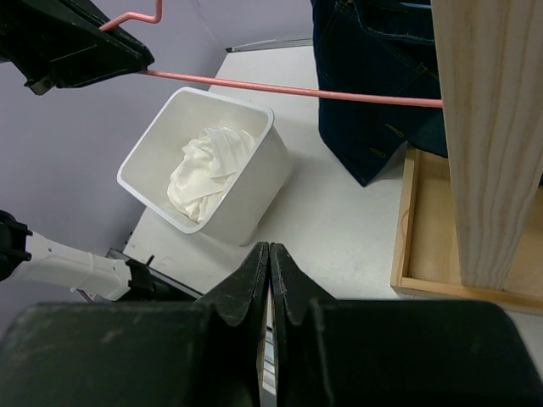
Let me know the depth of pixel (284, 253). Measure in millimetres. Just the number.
124

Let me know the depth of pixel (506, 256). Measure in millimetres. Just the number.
310

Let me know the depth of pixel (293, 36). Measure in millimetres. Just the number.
959

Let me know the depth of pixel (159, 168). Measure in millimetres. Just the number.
833

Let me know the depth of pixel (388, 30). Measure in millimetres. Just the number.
310

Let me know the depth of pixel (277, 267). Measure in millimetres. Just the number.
107

